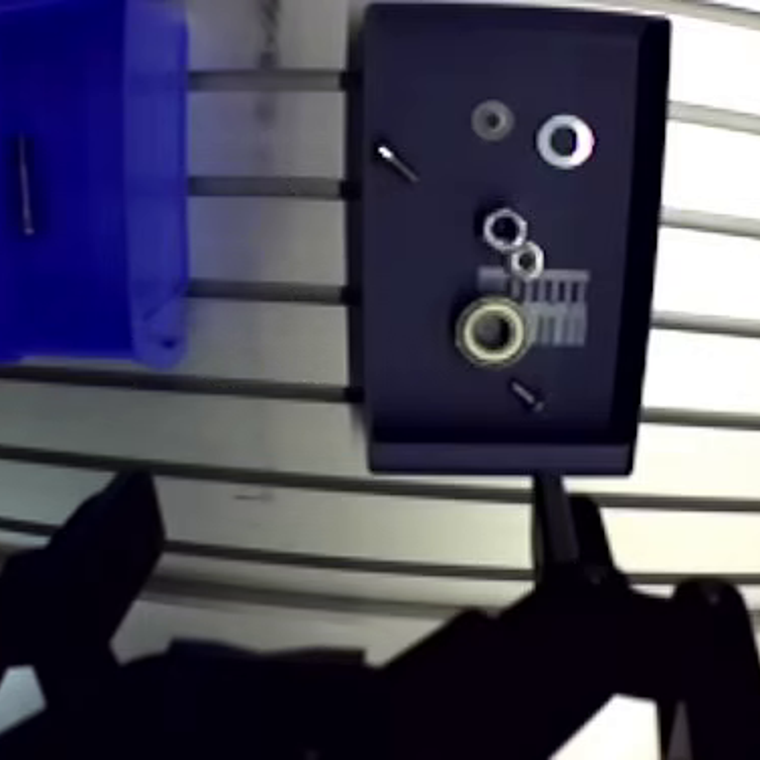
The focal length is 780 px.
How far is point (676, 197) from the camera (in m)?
0.341
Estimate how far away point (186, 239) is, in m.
0.340
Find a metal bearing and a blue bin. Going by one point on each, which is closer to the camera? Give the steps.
Metal bearing: pixel (494, 328), depth ≈ 35.6 cm
Blue bin: pixel (51, 71), depth ≈ 30.5 cm
Compare the depths: 30.5 < 35.6
Closer to the camera: blue bin
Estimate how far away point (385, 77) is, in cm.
31.3
